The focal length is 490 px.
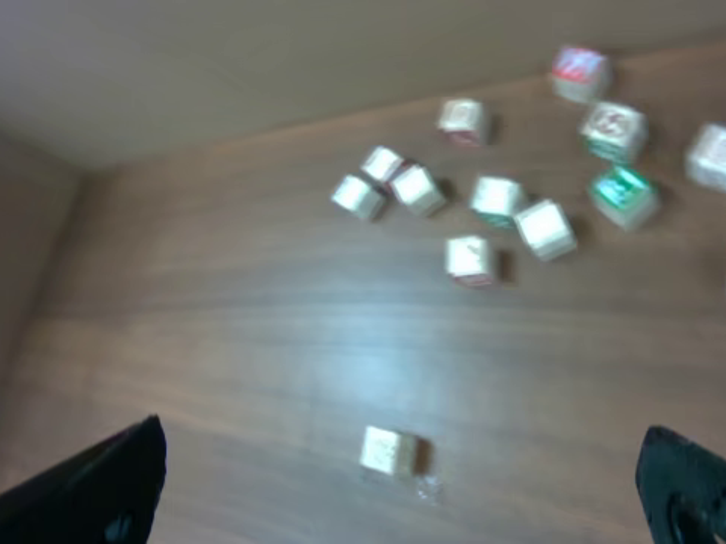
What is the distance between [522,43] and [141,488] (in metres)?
0.456

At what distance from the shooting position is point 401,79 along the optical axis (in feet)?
1.680

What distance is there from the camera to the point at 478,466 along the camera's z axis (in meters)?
0.366

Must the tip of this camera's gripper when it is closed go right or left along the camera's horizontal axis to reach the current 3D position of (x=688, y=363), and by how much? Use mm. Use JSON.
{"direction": "right", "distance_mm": 210}

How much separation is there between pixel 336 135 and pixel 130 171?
1.447ft

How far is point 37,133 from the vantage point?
2.676ft

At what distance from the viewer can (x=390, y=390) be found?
0.430 m

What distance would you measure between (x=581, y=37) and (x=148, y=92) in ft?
1.683

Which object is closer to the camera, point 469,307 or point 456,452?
point 456,452

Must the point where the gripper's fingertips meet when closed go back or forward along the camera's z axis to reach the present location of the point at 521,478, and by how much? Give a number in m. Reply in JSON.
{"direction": "forward", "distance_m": 0.251}

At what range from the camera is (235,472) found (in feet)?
1.636

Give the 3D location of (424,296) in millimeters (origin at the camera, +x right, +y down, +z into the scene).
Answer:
(57, 23, 443)

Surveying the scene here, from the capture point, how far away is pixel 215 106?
638 mm

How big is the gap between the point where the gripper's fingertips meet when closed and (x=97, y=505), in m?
0.051

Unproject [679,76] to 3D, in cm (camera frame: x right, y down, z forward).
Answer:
(25.8, -15.9, 37.6)

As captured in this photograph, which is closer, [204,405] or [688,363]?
[688,363]

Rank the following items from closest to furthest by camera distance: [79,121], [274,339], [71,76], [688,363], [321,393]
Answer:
[688,363]
[321,393]
[274,339]
[71,76]
[79,121]

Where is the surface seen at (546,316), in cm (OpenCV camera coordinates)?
(14.4, 3.5, 37.3)

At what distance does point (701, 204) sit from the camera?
0.336 metres

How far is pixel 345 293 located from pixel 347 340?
48mm

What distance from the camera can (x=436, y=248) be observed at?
45.3 cm

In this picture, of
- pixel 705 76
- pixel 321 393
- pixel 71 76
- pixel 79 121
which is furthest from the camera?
pixel 79 121

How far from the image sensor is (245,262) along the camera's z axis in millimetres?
599

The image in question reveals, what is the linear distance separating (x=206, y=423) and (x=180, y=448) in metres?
0.044

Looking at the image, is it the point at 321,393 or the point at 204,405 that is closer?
the point at 321,393

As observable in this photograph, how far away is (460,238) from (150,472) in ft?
1.238

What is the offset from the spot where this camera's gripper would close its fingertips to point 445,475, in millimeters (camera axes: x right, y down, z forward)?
(57, 124, 283)
